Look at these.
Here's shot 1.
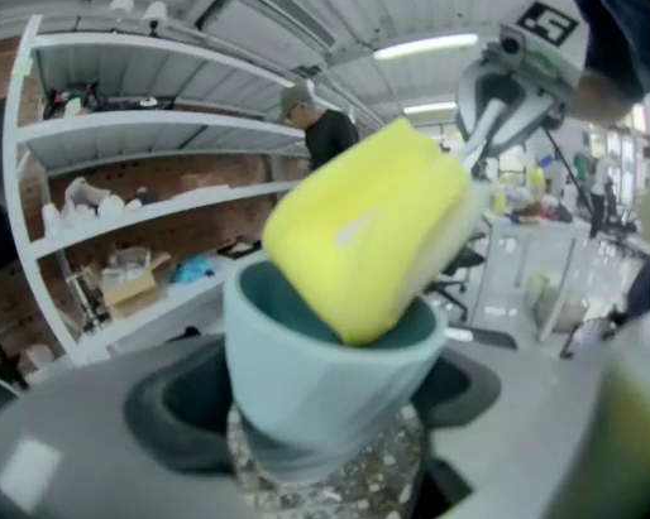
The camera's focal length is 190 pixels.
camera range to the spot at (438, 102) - 291.4 cm
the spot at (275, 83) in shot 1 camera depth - 105.0 cm
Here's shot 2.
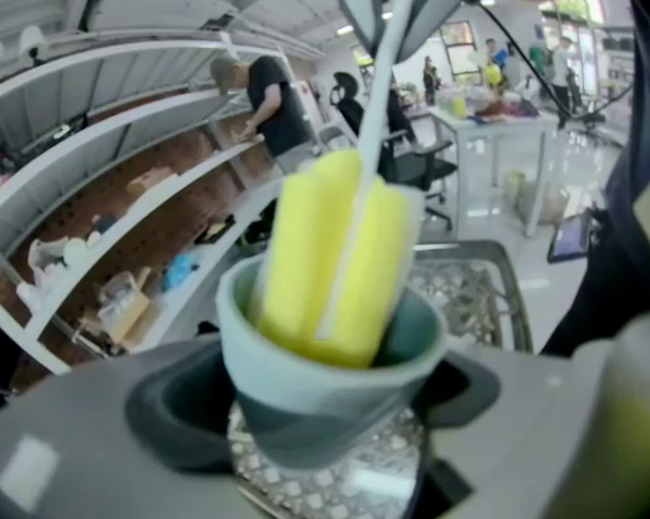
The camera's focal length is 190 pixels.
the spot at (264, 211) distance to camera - 164.4 cm
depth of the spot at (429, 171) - 93.6 cm
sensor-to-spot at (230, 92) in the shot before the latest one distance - 103.5 cm
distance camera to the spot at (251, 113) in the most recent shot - 181.8 cm
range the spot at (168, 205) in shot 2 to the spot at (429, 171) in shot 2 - 180.4 cm
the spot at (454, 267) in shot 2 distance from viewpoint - 35.5 cm
